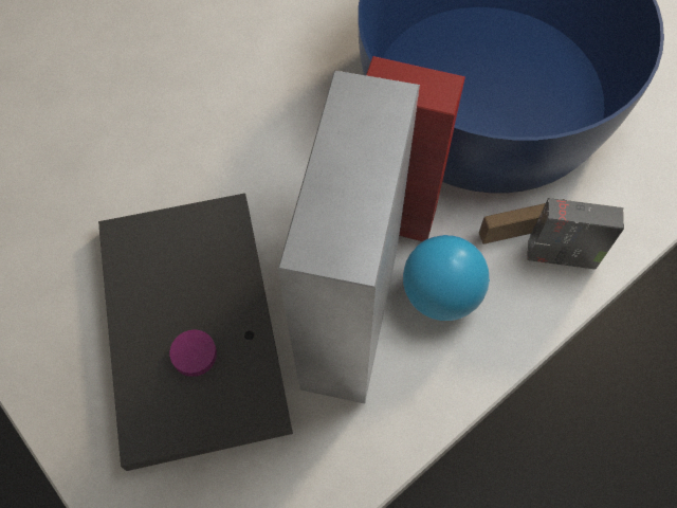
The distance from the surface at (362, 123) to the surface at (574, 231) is 23 centimetres.
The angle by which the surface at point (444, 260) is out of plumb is 82 degrees.
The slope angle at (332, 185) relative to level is 0 degrees.
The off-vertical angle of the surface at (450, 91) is 90 degrees.
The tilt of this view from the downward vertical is 27 degrees.
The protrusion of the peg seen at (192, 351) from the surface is 1 centimetre.
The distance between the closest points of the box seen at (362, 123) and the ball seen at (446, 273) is 1 centimetre.
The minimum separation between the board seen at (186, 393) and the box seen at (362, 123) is 1 centimetre.
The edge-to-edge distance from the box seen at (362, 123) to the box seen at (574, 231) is 11 centimetres.
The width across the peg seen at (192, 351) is 3 centimetres.
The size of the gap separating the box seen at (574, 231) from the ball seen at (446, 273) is 5 centimetres.
